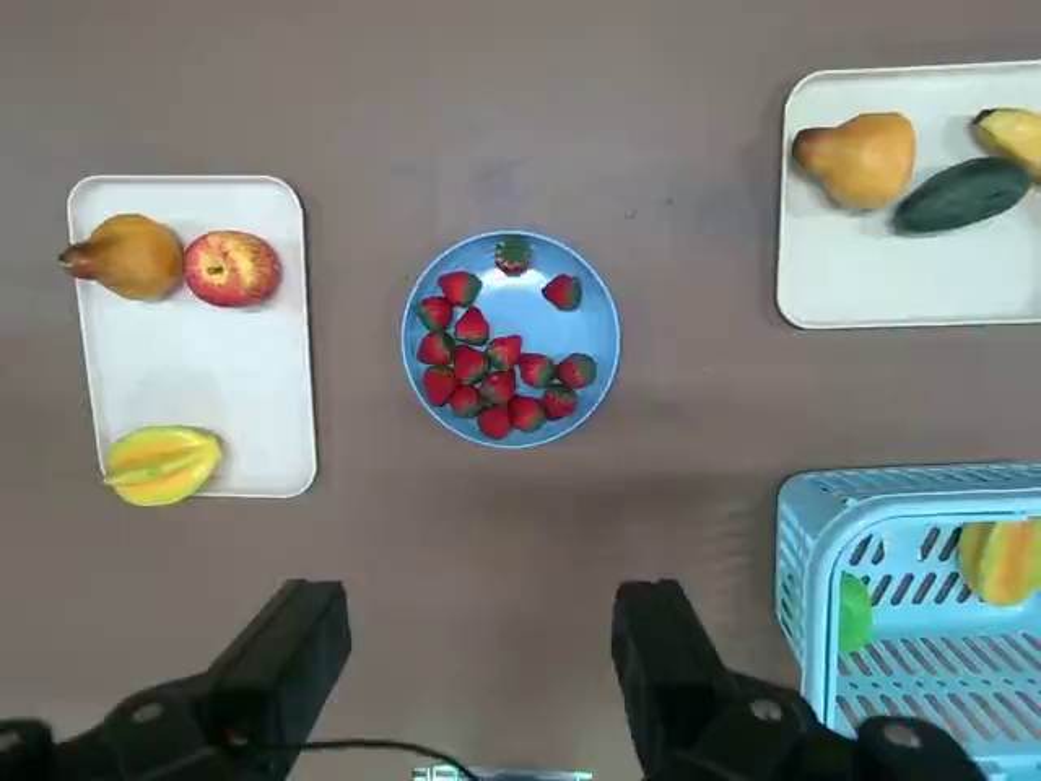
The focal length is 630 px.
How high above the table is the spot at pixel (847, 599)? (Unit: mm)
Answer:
46
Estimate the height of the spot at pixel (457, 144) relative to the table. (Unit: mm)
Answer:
0
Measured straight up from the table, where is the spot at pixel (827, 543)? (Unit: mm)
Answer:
172
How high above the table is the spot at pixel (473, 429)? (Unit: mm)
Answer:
19
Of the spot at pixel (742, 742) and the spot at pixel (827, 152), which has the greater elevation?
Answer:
spot at pixel (742, 742)
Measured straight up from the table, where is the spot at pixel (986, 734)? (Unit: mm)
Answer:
136
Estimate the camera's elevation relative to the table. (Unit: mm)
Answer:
594
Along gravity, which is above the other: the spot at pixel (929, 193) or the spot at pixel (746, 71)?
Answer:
spot at pixel (929, 193)
